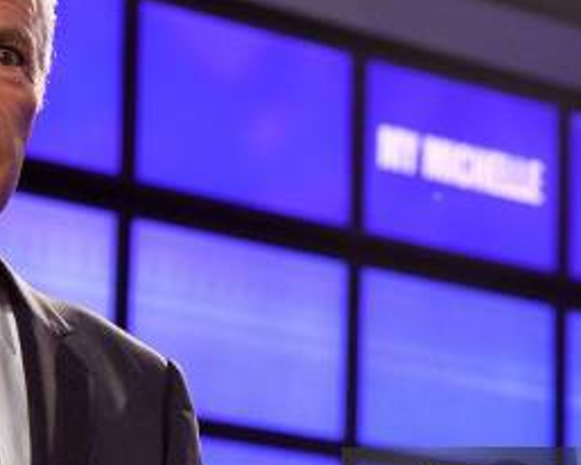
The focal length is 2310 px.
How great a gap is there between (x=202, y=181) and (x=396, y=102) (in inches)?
29.7

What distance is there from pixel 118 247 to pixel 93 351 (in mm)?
4020

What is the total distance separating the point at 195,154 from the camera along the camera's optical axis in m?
6.20

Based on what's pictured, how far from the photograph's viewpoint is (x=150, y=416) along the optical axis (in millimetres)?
1972

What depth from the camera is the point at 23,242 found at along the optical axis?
578 cm

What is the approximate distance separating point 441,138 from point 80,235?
1327 mm

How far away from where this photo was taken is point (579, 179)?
7.06 meters

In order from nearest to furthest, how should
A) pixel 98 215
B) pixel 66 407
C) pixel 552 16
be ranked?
1. pixel 66 407
2. pixel 98 215
3. pixel 552 16

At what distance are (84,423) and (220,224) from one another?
432 centimetres

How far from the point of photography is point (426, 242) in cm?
663

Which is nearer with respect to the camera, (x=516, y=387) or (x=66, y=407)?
(x=66, y=407)

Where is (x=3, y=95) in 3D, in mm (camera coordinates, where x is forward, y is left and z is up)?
(1885, 235, 112)

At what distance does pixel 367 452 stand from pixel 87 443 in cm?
453

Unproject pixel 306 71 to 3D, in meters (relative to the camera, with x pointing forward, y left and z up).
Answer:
(6.49, -0.04, 0.45)

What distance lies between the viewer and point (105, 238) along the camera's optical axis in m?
5.96

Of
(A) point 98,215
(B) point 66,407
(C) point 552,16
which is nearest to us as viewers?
(B) point 66,407

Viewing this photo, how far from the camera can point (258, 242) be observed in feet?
20.6

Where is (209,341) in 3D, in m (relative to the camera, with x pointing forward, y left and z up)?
(6.12, 0.22, -0.29)

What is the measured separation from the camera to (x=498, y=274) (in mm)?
6778

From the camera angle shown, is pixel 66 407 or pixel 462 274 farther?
pixel 462 274

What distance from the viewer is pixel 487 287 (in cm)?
674

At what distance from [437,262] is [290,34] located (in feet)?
2.56
